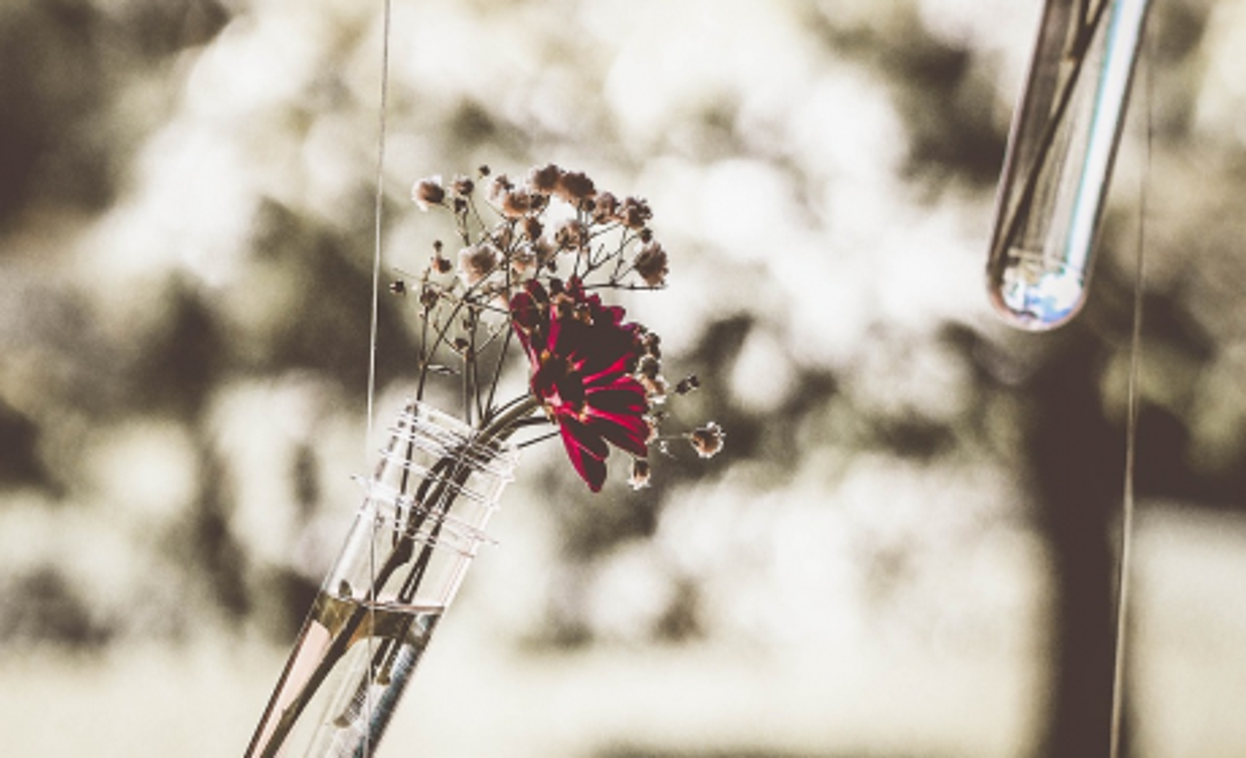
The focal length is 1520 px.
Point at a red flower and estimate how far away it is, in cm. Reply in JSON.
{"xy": [583, 372], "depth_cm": 32.9}
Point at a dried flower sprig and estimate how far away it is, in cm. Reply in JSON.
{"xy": [548, 312], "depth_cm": 33.3}
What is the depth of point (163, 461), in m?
0.413
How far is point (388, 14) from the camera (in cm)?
43.2
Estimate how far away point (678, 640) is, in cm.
45.2
